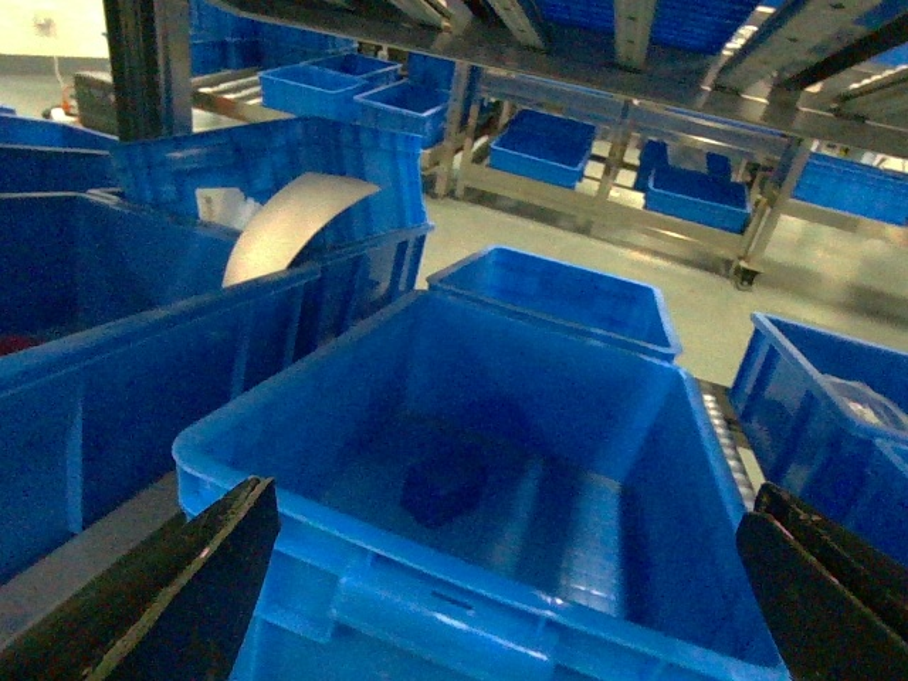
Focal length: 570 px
- how much sideways and how much vertical for the gripper to target the small dark-blue block
A rough figure will do.
- Left by 3 cm, down by 30 cm.
- How far does the arm still need to advance before the fingertips are even with the small dark-blue block? A rough figure will do.
- 30 cm.
